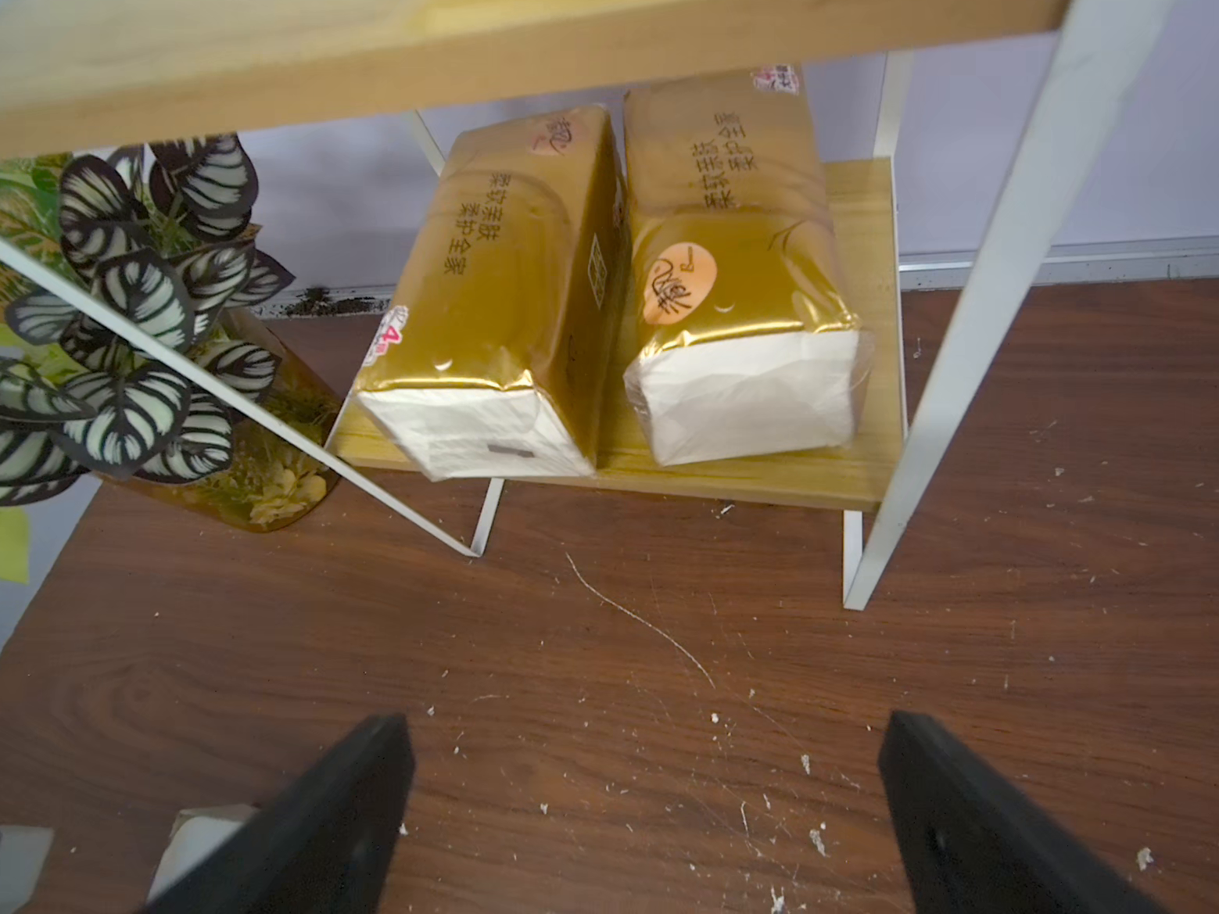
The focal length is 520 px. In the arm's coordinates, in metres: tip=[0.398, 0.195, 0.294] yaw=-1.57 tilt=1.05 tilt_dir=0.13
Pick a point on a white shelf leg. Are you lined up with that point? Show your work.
White shelf leg: at (1051, 159)
Going straight down, the gripper lands at: (728, 793)
Error right in the picture: about 0.082 m
Error up in the picture: about 0.080 m
Picture right, in the arm's axes = (cos(yaw), sin(yaw)) = (cos(-1.57), sin(-1.57)) = (0.001, -1.000)
Picture up, in the arm's axes = (-sin(yaw), cos(yaw)) = (1.000, 0.001)
Move = error right * picture right + error up * picture up = 0.082 * (0.001, -1.000) + 0.080 * (1.000, 0.001) = (0.080, -0.082) m
New position = tip + move = (0.398, 0.195) + (0.080, -0.082) = (0.478, 0.113) m
Distance to move = sqrt(0.080^2 + (-0.082)^2) = 0.115 m
Lined up (within 0.02 m)? 0.115 >= 0.02, so no
